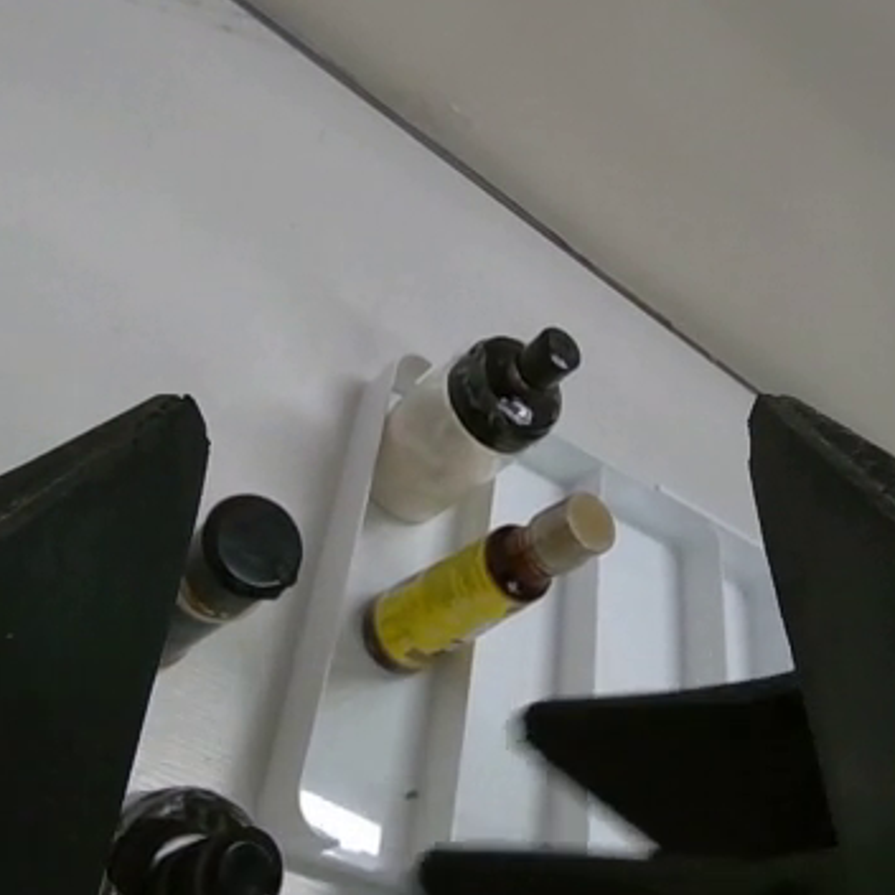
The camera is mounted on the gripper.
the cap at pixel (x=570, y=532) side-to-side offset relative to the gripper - Right 30 mm.
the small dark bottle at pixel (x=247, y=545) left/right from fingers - Left 92 mm.
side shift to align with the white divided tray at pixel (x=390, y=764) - Left 52 mm.
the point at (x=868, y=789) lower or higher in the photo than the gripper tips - Lower.
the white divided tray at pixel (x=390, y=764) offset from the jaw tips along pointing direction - 45 mm.
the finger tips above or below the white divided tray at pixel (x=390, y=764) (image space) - Above.
